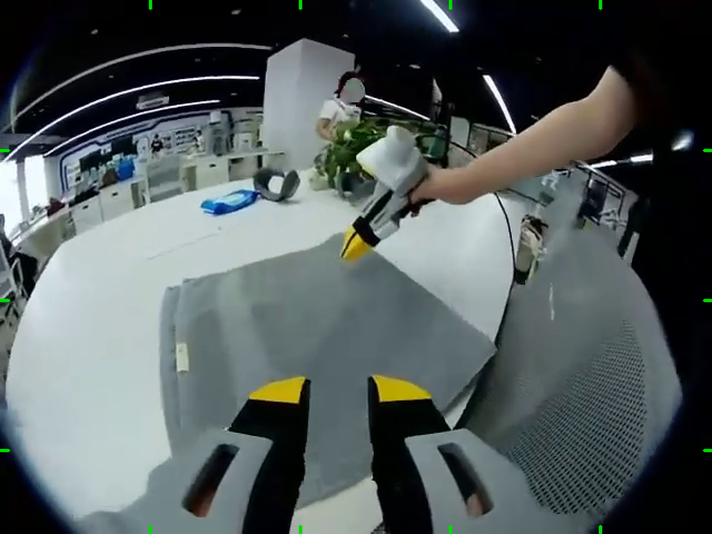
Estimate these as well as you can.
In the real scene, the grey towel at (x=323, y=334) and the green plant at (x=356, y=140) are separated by 67.1 centimetres, point to point.
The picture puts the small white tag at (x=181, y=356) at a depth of 20.9 centimetres.
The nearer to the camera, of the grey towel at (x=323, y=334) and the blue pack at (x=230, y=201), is the grey towel.
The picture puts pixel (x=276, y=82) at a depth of 275.6 centimetres.
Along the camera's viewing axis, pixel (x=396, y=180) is 26.8 centimetres out.
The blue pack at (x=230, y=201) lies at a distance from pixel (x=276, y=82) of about 361.6 centimetres.
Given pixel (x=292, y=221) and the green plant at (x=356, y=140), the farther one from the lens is the green plant at (x=356, y=140).
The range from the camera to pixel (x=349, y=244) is 35.7 centimetres.
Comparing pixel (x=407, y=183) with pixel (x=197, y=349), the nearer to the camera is pixel (x=197, y=349).
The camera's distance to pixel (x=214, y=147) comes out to 265.5 centimetres.
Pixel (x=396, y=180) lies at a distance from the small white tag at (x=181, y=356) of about 33.1 centimetres.
